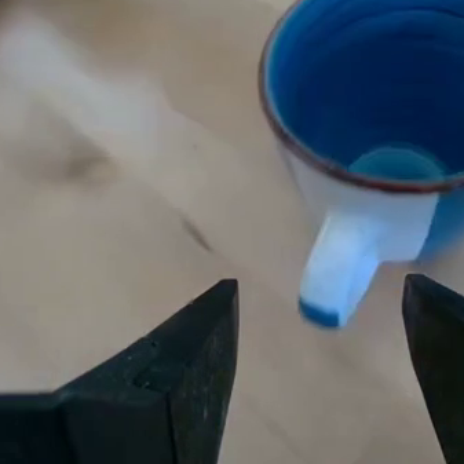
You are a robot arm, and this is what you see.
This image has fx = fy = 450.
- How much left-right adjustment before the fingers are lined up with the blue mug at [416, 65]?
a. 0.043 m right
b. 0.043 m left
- a.
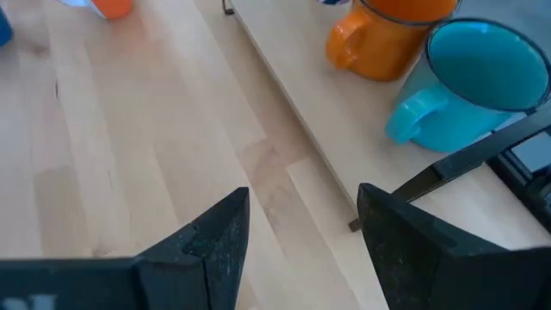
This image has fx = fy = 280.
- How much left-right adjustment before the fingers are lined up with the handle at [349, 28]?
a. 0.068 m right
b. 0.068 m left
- a.
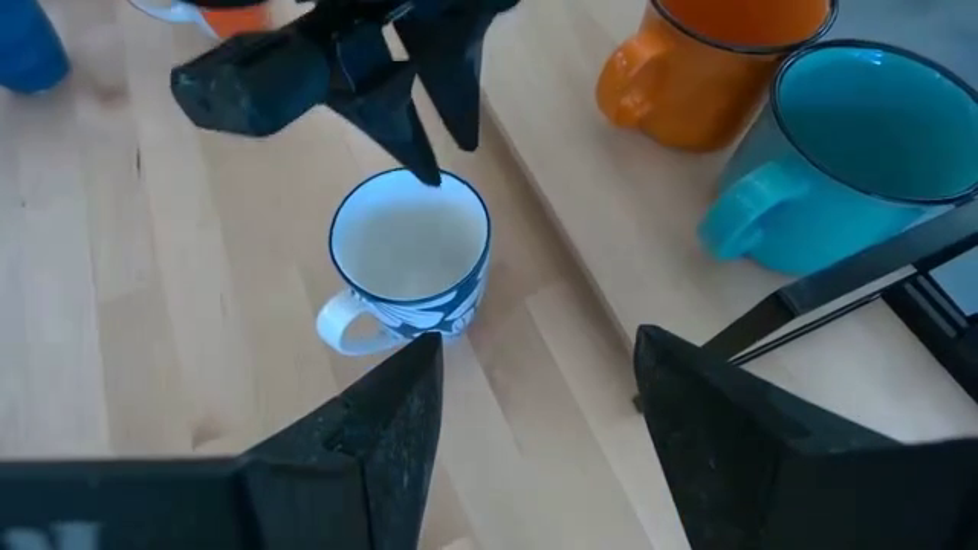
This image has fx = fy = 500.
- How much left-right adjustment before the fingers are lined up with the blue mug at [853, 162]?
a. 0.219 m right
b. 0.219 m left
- a.
